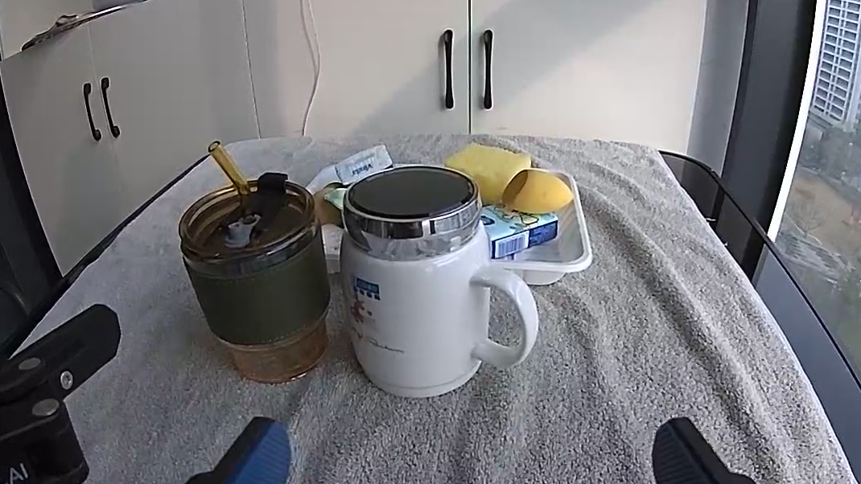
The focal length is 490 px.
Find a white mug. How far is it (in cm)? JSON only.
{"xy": [416, 315], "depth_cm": 26.1}
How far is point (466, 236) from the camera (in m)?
0.257
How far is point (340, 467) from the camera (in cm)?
25.1
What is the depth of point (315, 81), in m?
0.752
